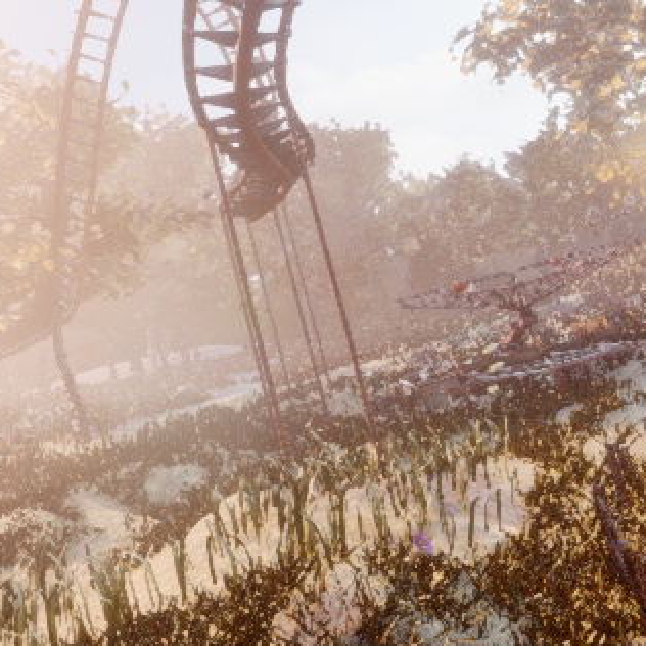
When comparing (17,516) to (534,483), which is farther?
(17,516)

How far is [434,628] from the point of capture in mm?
8628

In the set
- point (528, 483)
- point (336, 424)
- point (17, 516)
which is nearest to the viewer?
point (528, 483)

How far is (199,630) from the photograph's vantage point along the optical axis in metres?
8.78

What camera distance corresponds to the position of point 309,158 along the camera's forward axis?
2038 centimetres

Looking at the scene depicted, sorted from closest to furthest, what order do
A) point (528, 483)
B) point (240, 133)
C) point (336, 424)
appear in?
point (528, 483) < point (240, 133) < point (336, 424)

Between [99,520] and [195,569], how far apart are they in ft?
27.5

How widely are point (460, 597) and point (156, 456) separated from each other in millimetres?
15162

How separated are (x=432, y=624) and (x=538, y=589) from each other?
1.83 meters

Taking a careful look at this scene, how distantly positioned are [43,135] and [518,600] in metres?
31.4

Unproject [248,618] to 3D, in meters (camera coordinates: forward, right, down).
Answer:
(8.62, -0.92, 3.44)

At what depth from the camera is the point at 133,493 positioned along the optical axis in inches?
836

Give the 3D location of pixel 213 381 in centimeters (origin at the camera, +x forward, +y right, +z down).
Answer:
(6069, -996, 466)

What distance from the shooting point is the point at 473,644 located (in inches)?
335

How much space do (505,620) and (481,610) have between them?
0.32m

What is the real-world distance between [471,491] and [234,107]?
9.63m

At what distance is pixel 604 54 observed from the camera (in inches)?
1875

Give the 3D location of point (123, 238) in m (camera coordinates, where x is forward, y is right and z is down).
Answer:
(33.35, -10.33, -4.61)

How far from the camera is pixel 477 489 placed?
46.9 feet

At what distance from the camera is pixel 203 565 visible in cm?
1234

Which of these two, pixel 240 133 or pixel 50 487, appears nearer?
pixel 240 133

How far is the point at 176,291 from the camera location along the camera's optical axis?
78534mm
